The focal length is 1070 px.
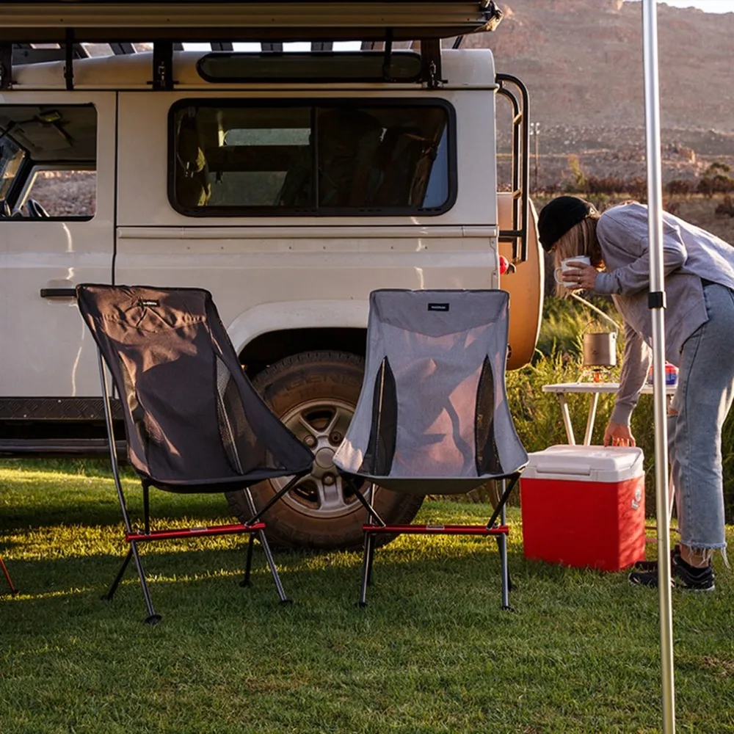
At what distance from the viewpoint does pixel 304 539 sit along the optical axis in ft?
15.3

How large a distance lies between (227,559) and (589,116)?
167 feet

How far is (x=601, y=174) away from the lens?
125 feet

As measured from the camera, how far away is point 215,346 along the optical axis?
436 cm

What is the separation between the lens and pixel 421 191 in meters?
4.71

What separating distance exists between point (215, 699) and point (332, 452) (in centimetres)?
200

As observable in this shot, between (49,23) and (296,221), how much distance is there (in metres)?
1.27

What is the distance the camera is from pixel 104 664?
3.06 m

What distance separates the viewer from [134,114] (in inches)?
184

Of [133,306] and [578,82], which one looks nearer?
[133,306]

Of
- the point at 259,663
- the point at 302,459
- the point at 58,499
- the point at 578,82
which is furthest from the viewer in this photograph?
the point at 578,82

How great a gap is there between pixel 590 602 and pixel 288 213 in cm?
210

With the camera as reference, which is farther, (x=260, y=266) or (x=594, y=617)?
(x=260, y=266)

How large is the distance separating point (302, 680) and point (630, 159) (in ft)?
129

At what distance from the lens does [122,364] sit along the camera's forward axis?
4.09 meters

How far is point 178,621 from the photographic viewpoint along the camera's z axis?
139 inches

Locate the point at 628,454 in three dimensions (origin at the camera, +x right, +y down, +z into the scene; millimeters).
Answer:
(1063, 356, 4328)

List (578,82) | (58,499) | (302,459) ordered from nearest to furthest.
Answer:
(302,459) → (58,499) → (578,82)

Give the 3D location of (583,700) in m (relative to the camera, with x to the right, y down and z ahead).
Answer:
(0.55, 0.85, 2.72)

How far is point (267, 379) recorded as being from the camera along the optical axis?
4648mm

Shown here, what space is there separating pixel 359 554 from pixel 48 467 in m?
5.87

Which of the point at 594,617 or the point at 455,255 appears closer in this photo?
the point at 594,617

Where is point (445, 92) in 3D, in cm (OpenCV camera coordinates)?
(35, -122, 471)
